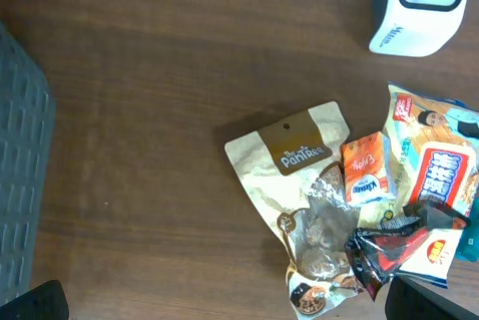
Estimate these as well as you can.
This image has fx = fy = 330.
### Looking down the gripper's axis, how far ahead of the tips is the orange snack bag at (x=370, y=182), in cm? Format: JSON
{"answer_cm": 24.4}

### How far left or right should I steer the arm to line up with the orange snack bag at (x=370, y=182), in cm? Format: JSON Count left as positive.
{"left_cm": -15.3}

